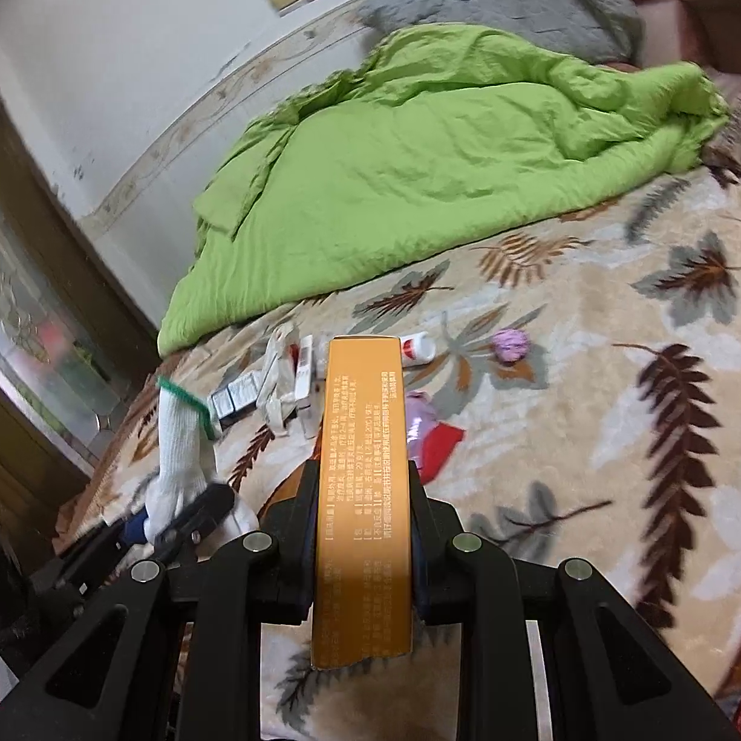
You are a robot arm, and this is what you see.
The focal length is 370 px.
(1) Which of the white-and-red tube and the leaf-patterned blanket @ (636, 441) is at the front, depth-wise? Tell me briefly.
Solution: The leaf-patterned blanket.
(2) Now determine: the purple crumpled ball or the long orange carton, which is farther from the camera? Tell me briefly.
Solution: Probably the purple crumpled ball.
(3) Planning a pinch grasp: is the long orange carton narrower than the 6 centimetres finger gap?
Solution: Yep
